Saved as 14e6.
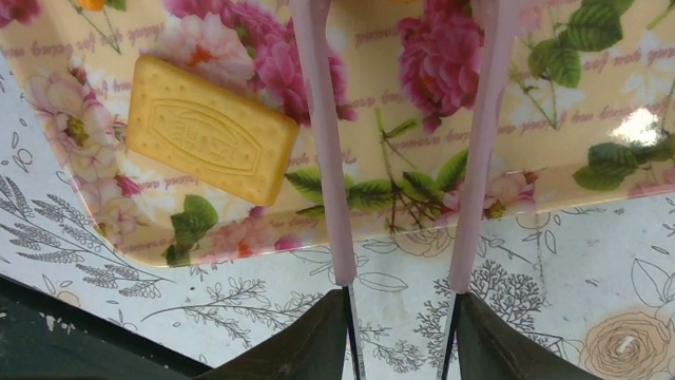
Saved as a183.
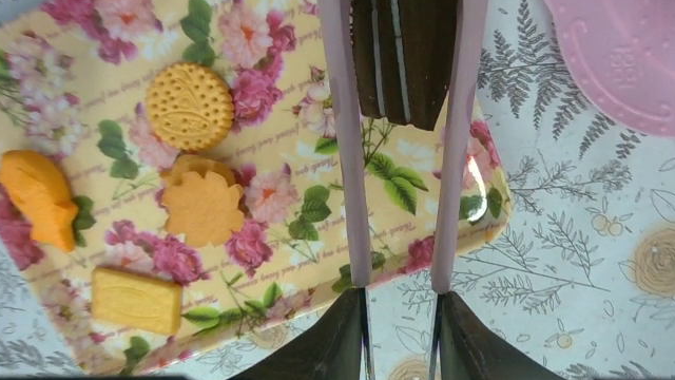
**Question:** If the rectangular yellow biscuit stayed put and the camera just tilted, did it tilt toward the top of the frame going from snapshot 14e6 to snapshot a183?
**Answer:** yes

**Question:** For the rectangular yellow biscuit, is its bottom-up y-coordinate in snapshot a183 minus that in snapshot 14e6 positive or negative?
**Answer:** negative

